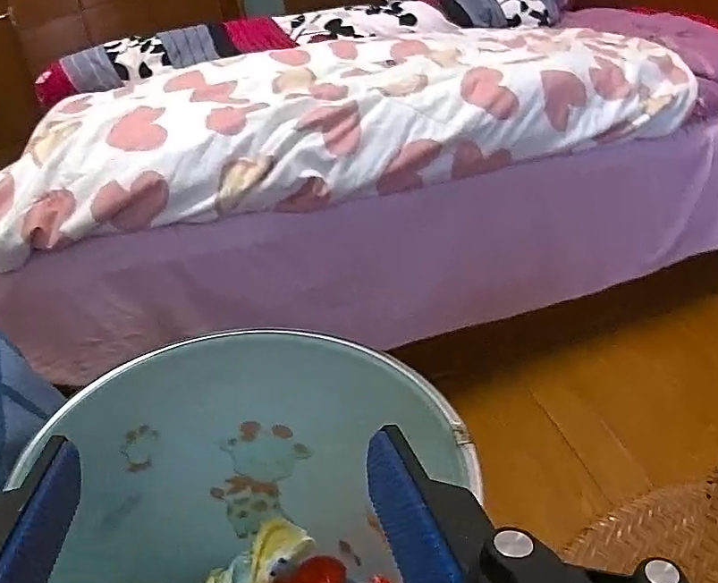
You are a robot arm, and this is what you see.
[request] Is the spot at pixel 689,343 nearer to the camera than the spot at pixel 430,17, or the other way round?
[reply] the spot at pixel 689,343
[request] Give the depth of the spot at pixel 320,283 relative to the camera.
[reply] ~86.4 centimetres
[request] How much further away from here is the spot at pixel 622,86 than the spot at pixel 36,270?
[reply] ~22.4 centimetres
